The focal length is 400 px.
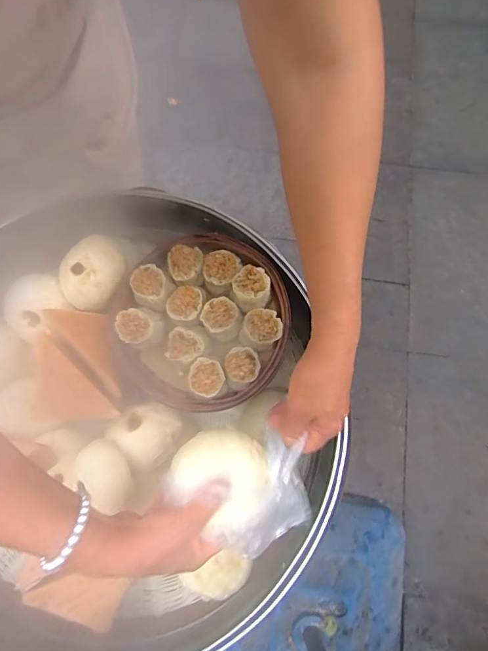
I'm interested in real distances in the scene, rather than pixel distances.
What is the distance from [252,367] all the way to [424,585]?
94.2 centimetres

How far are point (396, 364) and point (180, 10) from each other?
1369 millimetres

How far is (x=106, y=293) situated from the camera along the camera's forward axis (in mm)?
480

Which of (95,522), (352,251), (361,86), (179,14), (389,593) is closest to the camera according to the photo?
(361,86)

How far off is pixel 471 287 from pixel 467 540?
2.286ft

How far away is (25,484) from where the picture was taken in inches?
11.04

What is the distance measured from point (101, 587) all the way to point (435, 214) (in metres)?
1.271

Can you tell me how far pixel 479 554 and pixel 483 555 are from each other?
1.2 cm

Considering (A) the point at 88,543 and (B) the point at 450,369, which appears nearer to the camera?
(A) the point at 88,543

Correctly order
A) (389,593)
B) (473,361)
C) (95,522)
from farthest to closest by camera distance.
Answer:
(473,361)
(389,593)
(95,522)

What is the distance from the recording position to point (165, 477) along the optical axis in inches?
18.19

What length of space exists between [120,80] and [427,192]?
3.496 feet

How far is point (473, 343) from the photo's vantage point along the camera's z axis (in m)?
1.138

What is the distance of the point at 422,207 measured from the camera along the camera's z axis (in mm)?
1254

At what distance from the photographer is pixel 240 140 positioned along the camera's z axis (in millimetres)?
1344

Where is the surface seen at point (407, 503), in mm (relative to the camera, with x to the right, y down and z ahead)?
(420, 457, 1016)

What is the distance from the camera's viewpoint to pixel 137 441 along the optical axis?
452 millimetres

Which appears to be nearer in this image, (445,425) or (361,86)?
(361,86)

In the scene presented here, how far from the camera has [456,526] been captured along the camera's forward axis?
3.345ft

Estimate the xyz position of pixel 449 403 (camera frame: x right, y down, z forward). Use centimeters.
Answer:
(56.7, 21.6, 109.1)

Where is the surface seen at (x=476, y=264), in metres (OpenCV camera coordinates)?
(0.706, -0.186, 1.200)

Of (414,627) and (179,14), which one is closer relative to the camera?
(414,627)

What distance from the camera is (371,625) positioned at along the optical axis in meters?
0.790
